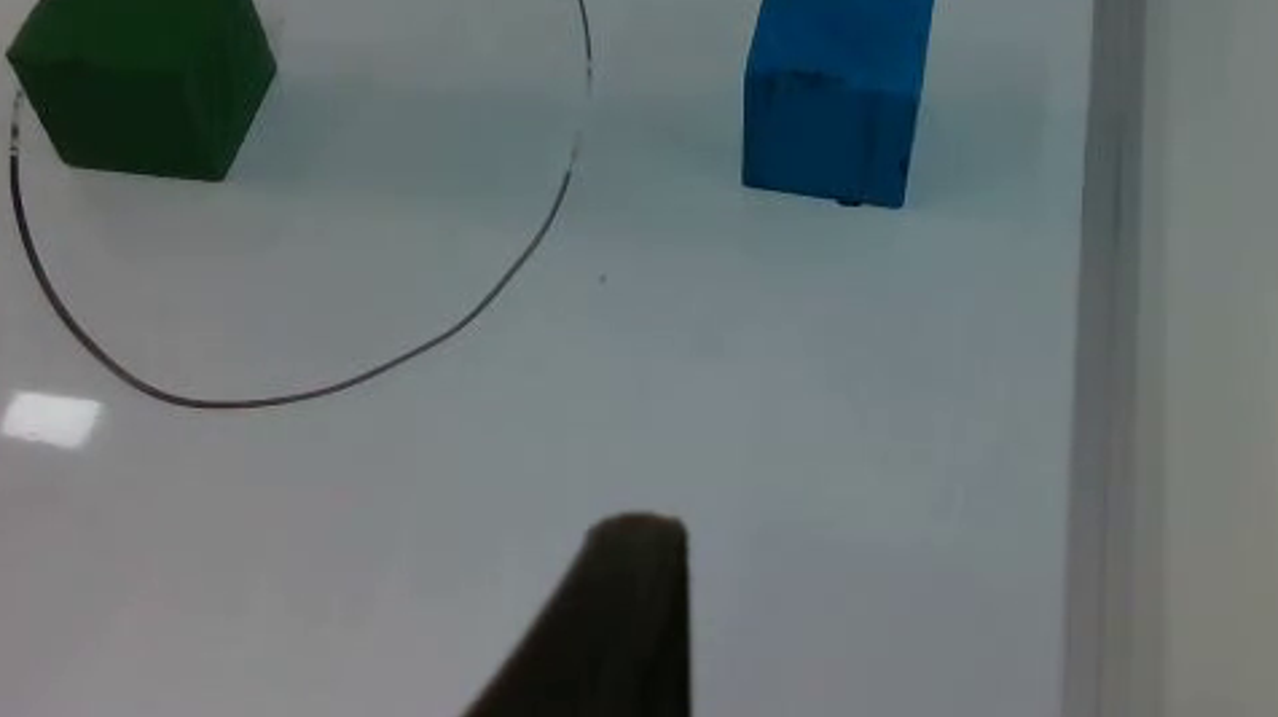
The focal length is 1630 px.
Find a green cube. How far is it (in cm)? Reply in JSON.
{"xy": [138, 55], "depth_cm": 46.1}
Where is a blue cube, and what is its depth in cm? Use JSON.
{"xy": [839, 81], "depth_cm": 45.5}
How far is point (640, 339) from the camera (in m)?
0.46
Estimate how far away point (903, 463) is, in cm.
43.4
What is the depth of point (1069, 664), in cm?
39.7
